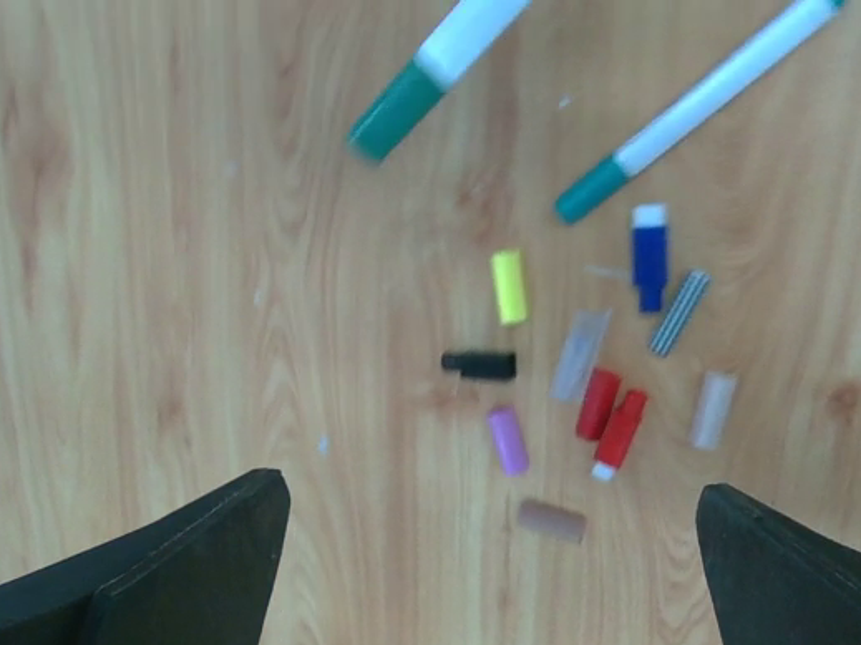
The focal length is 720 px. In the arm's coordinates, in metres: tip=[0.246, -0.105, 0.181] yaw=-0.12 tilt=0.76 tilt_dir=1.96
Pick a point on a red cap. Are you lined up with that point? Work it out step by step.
Red cap: pixel (604, 385)
Where the gripper would land if lowered straight down: (662, 369)
Offset right in the picture ≈ -0.021 m
Offset up in the picture ≈ -0.008 m
Picture right, in the arm's axes = (cos(yaw), sin(yaw)) = (cos(-0.12), sin(-0.12)) = (0.993, -0.120)
Picture up, in the arm's axes = (-sin(yaw), cos(yaw)) = (0.120, 0.993)
Move = offset right × picture right + offset up × picture up = -0.021 × (0.993, -0.120) + (-0.008) × (0.120, 0.993) = (-0.022, -0.005) m
Target = tip + move = (0.246, -0.105) + (-0.022, -0.005) = (0.224, -0.110) m
Distance to move = √((-0.022)² + (-0.005)²) = 0.023 m
Lined up (within 0.02 m)? 0.023 ≥ 0.02, so no
